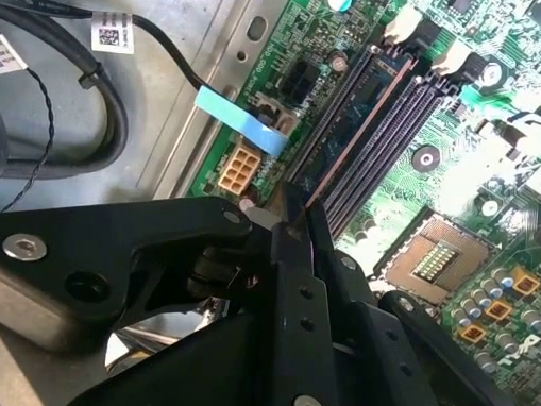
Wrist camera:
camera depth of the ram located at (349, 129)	17 centimeters
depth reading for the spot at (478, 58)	14 centimeters
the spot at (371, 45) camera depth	15 centimeters
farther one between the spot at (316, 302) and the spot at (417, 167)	The spot at (417, 167)
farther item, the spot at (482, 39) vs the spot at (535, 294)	The spot at (535, 294)
